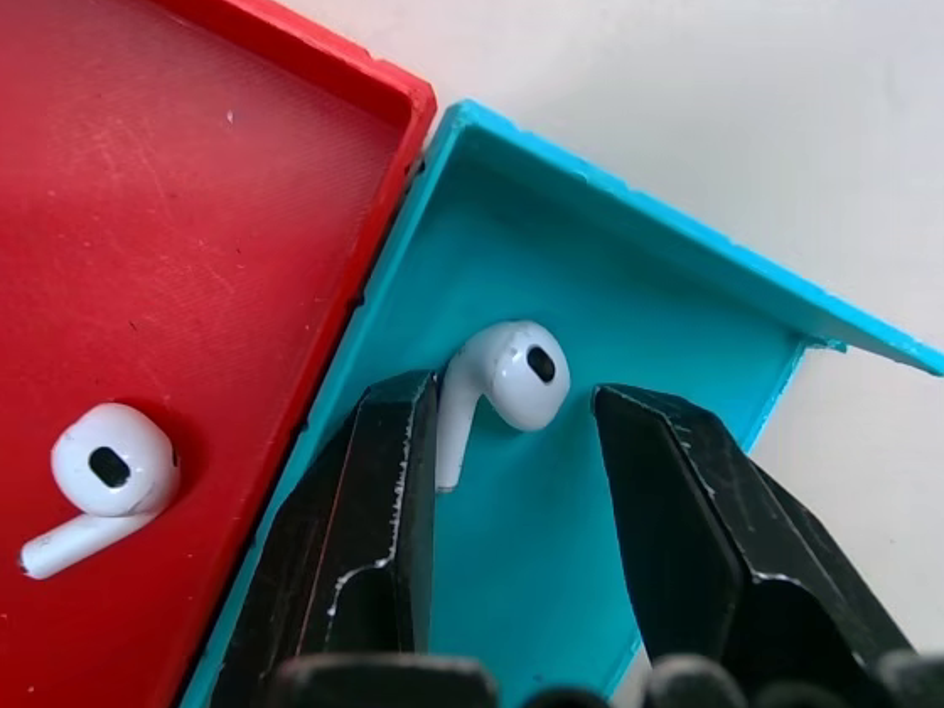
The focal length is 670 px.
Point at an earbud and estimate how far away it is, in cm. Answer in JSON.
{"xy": [113, 459], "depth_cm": 8.9}
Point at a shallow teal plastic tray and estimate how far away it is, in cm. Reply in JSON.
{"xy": [509, 228], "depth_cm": 9.8}
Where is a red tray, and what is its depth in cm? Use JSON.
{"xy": [172, 160], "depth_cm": 9.3}
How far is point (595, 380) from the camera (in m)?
0.105
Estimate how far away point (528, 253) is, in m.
0.099
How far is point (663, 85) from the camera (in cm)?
10.5
